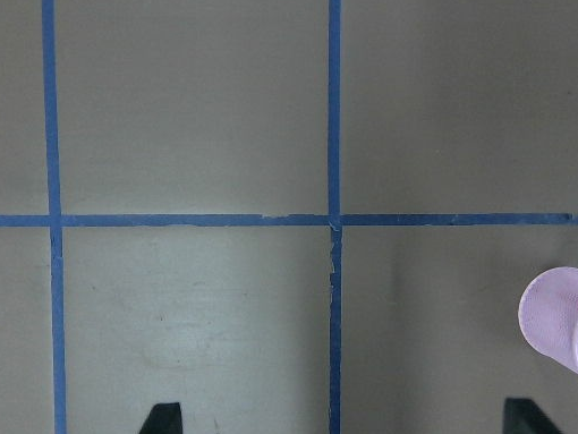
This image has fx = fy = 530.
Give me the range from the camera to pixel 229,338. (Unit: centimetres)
46.1
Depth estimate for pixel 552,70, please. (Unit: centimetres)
45.2
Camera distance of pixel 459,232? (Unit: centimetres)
45.9
